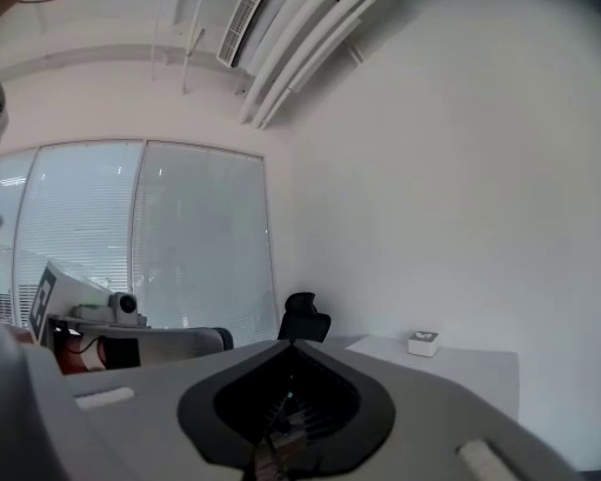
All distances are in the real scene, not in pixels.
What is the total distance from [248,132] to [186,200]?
3.079ft

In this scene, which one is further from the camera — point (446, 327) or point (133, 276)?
point (133, 276)

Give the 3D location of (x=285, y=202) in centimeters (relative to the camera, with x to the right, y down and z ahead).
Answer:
(-14.3, -35.7, 165.8)

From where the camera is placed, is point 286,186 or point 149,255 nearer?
point 149,255

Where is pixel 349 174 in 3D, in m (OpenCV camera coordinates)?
(0.332, -0.444, 1.150)

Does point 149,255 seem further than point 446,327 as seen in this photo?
Yes

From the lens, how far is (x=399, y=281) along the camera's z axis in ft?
2.85

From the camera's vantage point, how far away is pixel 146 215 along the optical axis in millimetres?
999

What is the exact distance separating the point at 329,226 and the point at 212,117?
1503 millimetres

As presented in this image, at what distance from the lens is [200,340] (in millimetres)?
89

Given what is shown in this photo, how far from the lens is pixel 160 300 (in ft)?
3.13

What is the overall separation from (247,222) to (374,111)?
1.21 m

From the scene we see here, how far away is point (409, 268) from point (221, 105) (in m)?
2.13

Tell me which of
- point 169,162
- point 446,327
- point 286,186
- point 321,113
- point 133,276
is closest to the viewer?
point 446,327

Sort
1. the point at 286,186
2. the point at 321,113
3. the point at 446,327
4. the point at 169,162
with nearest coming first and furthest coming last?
the point at 446,327 < the point at 169,162 < the point at 321,113 < the point at 286,186

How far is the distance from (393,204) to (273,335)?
4.279ft

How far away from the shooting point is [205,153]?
131.6 centimetres

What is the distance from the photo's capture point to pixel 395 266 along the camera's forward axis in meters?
0.89

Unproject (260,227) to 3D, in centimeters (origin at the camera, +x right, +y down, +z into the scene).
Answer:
(-33.7, -11.1, 147.4)

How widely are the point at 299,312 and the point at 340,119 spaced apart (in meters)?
1.47

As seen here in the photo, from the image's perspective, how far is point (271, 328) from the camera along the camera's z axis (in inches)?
52.91

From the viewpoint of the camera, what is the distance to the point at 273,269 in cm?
145.8

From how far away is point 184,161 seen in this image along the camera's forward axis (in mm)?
1208
